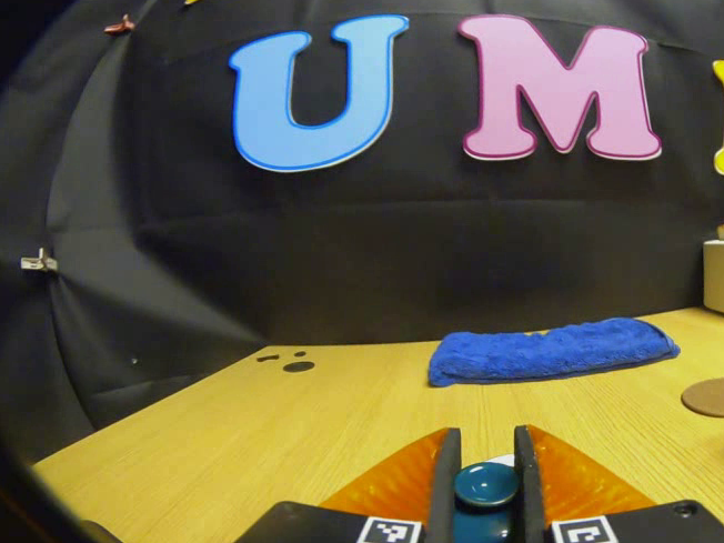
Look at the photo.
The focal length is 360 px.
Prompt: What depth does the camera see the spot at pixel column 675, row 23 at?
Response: The z-distance from the camera to the spot at pixel column 675, row 23 is 33.3 cm.

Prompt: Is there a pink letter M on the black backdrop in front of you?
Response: Yes, a pink letter M is on the backdrop.

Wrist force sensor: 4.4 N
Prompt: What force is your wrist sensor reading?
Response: 4.4 N

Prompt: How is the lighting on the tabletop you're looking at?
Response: Bright and clear

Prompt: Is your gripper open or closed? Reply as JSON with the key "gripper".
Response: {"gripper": "closed"}

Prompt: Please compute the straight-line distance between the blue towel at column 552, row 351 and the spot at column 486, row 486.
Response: The actual distance between the blue towel at column 552, row 351 and the spot at column 486, row 486 is close to 39.4 cm.

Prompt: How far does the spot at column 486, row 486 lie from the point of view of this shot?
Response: The spot at column 486, row 486 sits 9.3 cm from the camera.

